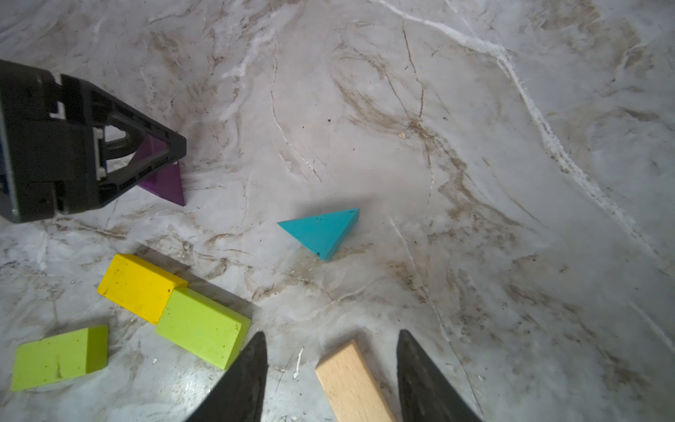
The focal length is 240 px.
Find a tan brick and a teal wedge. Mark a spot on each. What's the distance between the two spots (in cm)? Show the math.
Tan brick: pixel (352, 384), depth ~ 14.7 cm
Teal wedge: pixel (324, 231), depth ~ 15.7 cm
Difference in the image plane ~ 8.9 cm
Depth difference = 15.7 - 14.7 = 1.0 cm
Total distance = sqrt(difference in the image plane**2 + depth difference**2) = sqrt(8.9**2 + 1.0**2) = 9.0 cm
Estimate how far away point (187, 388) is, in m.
0.17
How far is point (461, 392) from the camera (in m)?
0.15
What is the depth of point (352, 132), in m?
0.20
